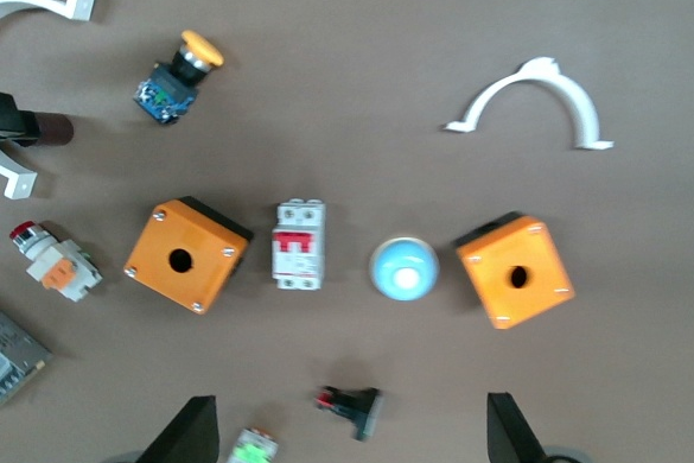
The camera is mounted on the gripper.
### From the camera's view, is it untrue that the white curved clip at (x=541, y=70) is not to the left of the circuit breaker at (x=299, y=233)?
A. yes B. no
B

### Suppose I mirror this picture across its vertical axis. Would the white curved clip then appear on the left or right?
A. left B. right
A

